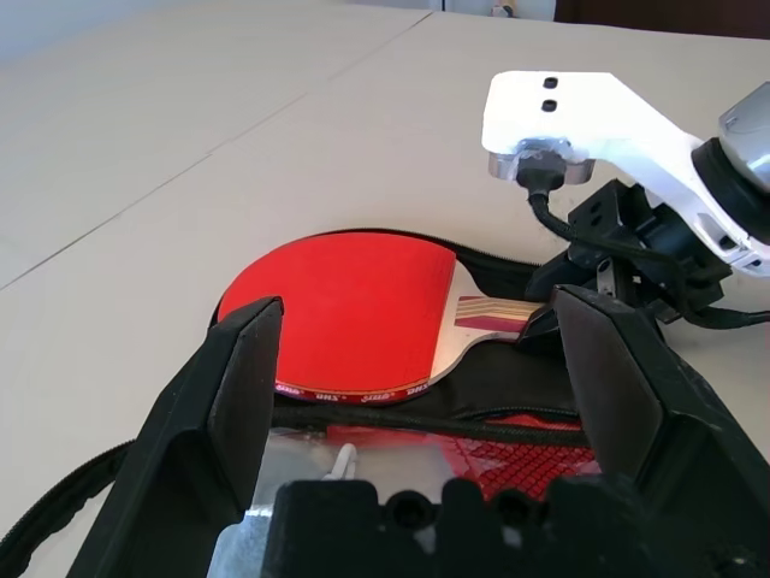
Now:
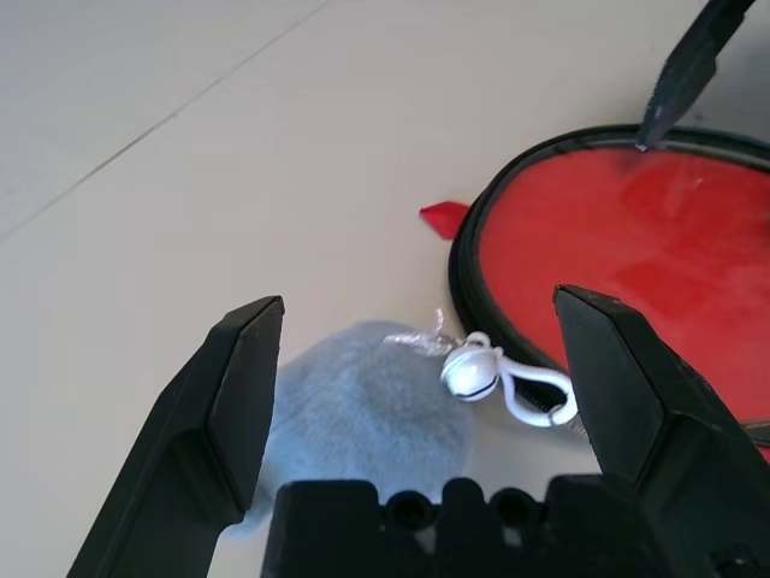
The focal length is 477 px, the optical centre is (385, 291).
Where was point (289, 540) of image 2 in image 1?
on the gripper
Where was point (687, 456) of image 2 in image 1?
on the gripper
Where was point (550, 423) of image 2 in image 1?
hidden
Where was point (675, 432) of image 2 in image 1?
on the gripper
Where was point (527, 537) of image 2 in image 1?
on the gripper
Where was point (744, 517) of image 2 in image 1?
on the gripper
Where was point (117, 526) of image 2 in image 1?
on the gripper
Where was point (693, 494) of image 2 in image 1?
on the gripper
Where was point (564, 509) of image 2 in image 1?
on the gripper
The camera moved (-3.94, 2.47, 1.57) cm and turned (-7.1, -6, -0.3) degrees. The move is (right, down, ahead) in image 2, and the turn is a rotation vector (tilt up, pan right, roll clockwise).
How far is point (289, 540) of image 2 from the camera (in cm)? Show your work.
In image 1: it moves with the camera, so can't triangulate
Estimated depth ≈ 5.9 cm
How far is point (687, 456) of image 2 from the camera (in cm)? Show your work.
In image 1: it moves with the camera, so can't triangulate
Estimated depth ≈ 7.4 cm
